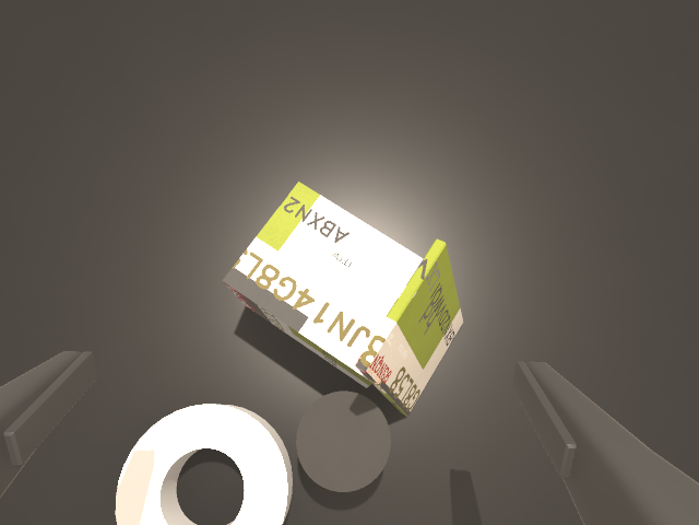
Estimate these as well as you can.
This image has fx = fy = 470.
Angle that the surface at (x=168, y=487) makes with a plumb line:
0°
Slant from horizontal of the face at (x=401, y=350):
69°
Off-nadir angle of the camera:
17°
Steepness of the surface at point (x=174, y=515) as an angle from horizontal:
90°
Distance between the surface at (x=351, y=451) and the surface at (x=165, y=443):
73 mm
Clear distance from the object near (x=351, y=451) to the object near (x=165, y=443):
7 mm
